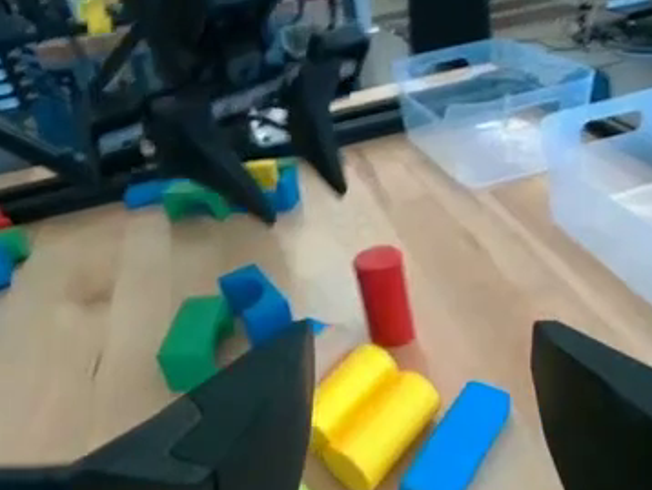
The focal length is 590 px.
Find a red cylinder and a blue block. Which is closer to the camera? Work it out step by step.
Red cylinder: pixel (377, 265), depth ≈ 34.5 cm
Blue block: pixel (434, 483), depth ≈ 26.9 cm
Compare the depths: 26.9 < 34.5
Closer: blue block
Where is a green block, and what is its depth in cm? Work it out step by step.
Location: (204, 321)
Endpoints: (177, 390), (212, 296)
Span in the image = sqrt((212 - 177)^2 + (390 - 296)^2) = 100 px
Actual span ≈ 6.6 cm
Distance = focal length * actual span / span in the image = 590 * 6.6 / 100 = 38.9 cm
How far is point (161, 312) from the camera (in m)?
0.448
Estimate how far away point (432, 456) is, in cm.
28.2
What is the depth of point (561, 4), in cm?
454.0
